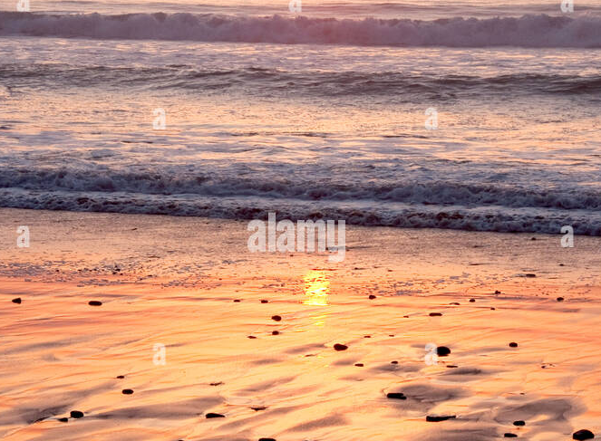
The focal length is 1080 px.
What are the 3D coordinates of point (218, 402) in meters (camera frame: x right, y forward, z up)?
(-0.45, 5.90, -1.00)

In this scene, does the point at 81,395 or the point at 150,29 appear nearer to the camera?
the point at 81,395

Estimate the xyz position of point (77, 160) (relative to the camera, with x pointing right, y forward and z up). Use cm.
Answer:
(-321, 1561, 86)

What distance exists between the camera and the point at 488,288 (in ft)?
29.2

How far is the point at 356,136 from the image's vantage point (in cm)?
1883

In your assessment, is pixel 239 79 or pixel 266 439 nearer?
pixel 266 439

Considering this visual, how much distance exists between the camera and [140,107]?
22.8 m

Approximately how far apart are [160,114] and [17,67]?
9.34m

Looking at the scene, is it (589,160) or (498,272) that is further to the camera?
(589,160)

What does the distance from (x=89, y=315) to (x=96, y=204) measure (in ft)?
17.9

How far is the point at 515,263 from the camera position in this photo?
10.1 metres

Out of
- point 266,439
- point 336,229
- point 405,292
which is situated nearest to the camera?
point 266,439

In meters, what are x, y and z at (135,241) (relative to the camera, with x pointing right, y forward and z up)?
(-1.70, 11.12, -0.22)

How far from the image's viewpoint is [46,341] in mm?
7120

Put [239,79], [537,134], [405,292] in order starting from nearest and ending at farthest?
[405,292]
[537,134]
[239,79]

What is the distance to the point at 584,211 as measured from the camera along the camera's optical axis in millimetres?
12631

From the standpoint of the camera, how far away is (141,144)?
17.3 metres

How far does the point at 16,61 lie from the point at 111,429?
26873 millimetres

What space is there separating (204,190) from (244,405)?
8.35m

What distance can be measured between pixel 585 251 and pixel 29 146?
9577 mm

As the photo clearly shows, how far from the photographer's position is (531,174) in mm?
14599

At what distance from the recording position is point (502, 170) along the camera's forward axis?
1492cm

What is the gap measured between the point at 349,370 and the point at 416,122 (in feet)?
48.0
